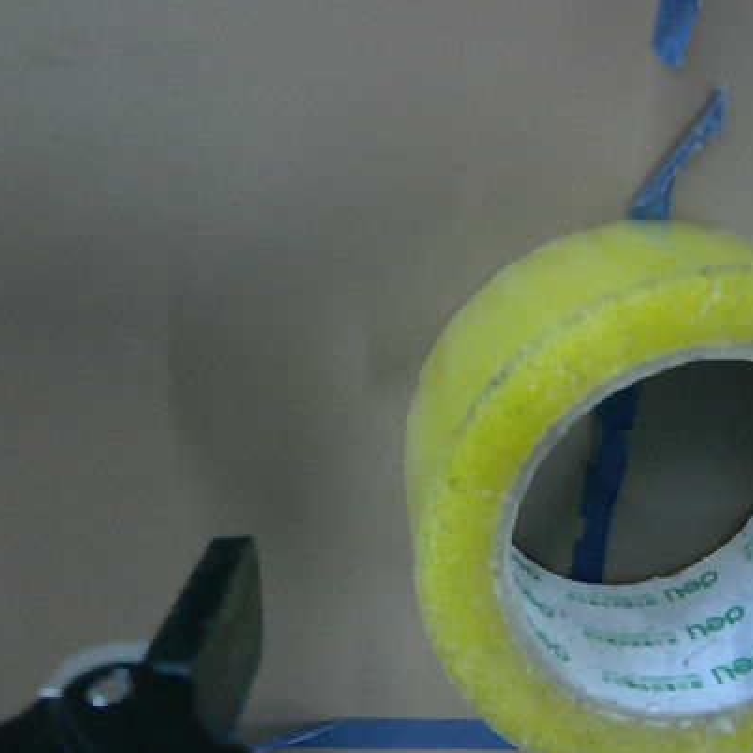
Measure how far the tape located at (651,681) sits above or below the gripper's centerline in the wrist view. In the wrist view, the vertical jog that puts the tool tip in line with the tape located at (651,681) is 3.7cm down.
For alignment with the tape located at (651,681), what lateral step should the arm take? Compared with the fingertips, the tape located at (651,681) sits off to the side by 3.1cm to the right.
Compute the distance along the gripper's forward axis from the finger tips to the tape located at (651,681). Ignoring sideways offset, the tape located at (651,681) is ahead of the fingertips along the tool axis by 2.2cm.
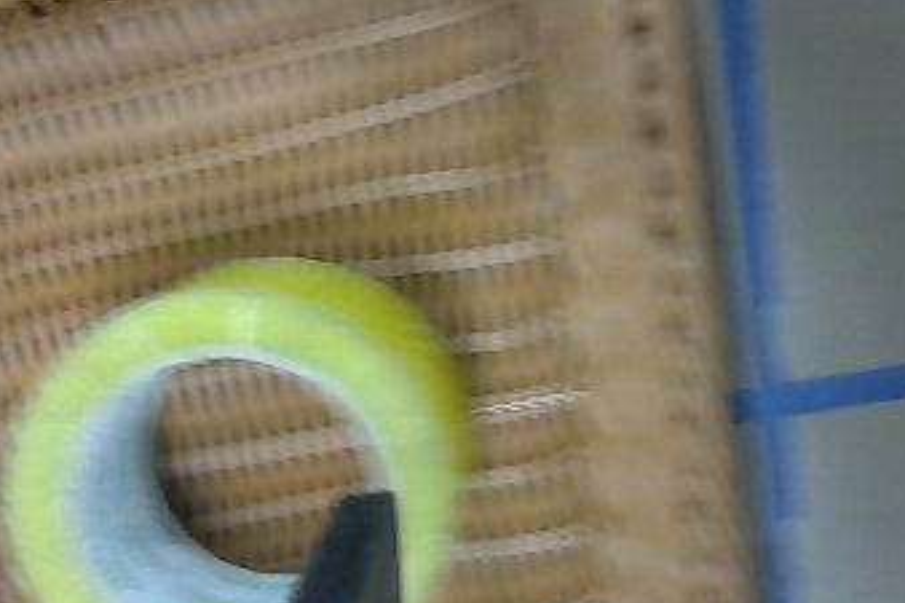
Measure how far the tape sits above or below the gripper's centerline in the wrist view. In the wrist view, the vertical jog that puts the tool tip in line with the tape is 8.6cm down.
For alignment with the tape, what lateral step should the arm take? Compared with the fingertips, the tape sits off to the side by 14.1cm to the left.
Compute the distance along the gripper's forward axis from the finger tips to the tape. Ignoring sideways offset, the tape is ahead of the fingertips along the tool axis by 15.5cm.
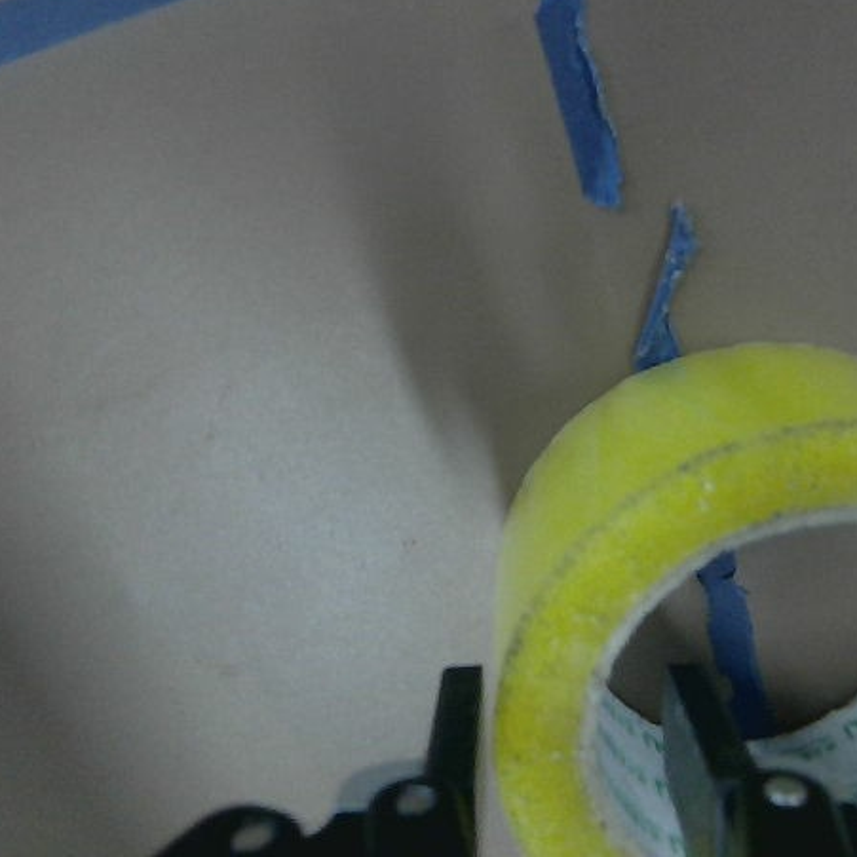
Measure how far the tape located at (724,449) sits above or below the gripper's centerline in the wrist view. In the wrist view, the vertical jog that puts the tool tip in line with the tape located at (724,449) is 5.4cm up.
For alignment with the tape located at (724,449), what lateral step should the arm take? Compared with the fingertips, the tape located at (724,449) sits off to the side by 2.0cm to the right.
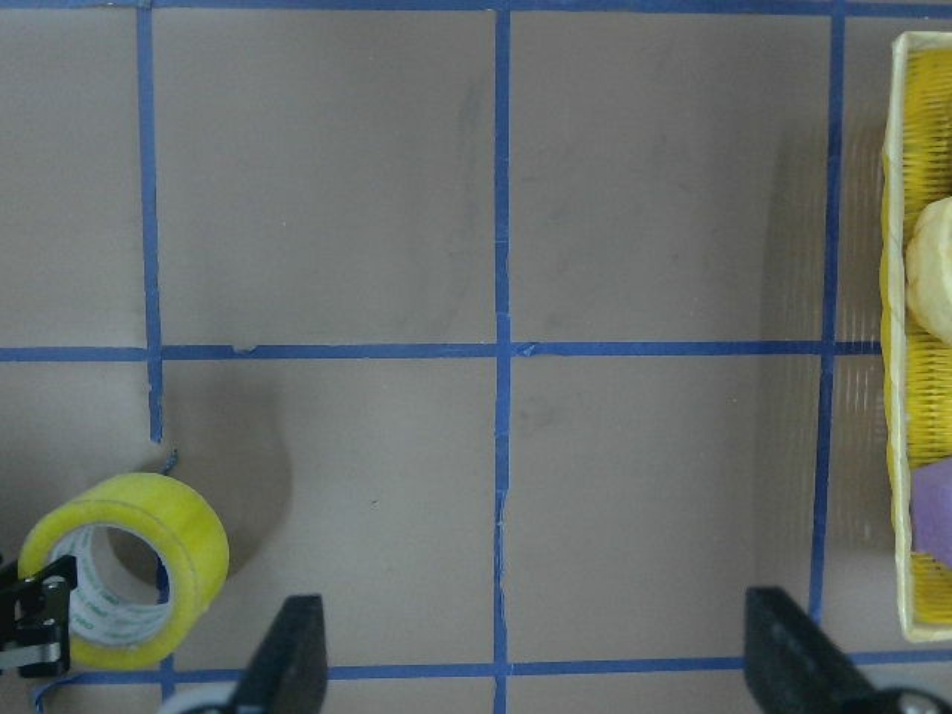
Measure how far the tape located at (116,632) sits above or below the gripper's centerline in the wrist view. In the wrist view, the vertical jog that puts the tool tip in line with the tape located at (116,632) is 14.9cm down.
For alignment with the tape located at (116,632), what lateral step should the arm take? Compared with the fingertips, the tape located at (116,632) sits off to the side by 25.0cm to the left.
